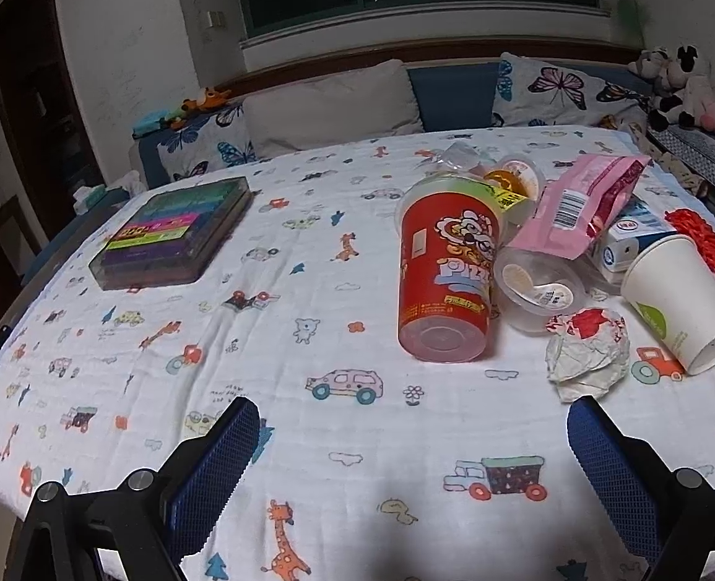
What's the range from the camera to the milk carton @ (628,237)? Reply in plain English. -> Approximately 22 cm.
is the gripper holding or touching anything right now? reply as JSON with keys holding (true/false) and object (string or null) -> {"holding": false, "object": null}
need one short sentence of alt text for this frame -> An open gripper faces empty cups, wrappers and a plastic case on a white sheet printed with cars and giraffes.
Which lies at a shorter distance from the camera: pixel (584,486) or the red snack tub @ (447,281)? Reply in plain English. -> Pixel (584,486) is nearer the lens.
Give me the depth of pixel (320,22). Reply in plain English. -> The camera is 168 cm from pixel (320,22).
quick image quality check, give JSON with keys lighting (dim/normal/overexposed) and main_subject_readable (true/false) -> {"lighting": "normal", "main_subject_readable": true}
